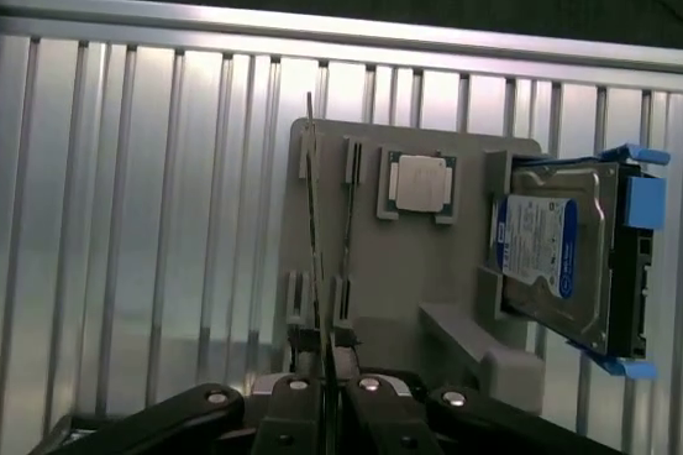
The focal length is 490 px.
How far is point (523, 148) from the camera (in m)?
0.402
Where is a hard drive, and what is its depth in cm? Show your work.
Location: (573, 260)
Opposite edges: (566, 336), (577, 161)
Apparent span = √((577 − 566)² + (336 − 161)²) = 175 px
Actual span ≈ 10.3 cm
Depth = focal length × actual span ÷ apparent span = 490 × 10.3 ÷ 175 = 28.8 cm
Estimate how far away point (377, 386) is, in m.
0.108
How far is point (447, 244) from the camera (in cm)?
39.6
